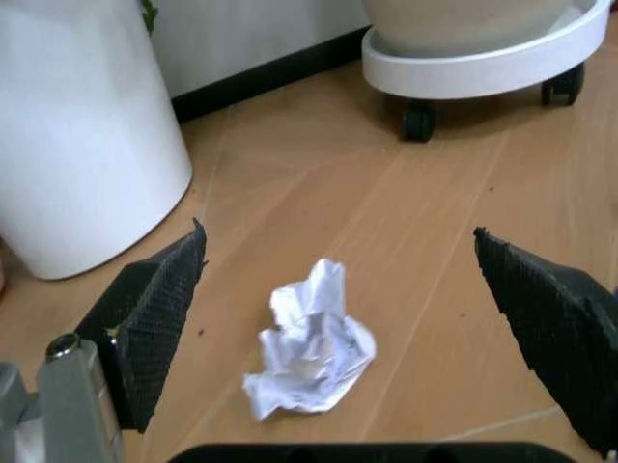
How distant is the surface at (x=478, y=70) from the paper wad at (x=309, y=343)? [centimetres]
Somewhere around 39.0 centimetres.
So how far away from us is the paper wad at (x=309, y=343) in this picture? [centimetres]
It's about 30.3 centimetres away.
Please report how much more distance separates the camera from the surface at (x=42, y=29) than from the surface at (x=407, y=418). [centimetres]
About 13.0 centimetres further away.
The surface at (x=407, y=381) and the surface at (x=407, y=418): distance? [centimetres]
Just about 2.8 centimetres.
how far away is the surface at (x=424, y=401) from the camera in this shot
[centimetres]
Estimated at 28.3 centimetres.
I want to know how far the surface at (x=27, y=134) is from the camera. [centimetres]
The camera is 43.4 centimetres from the surface at (x=27, y=134).
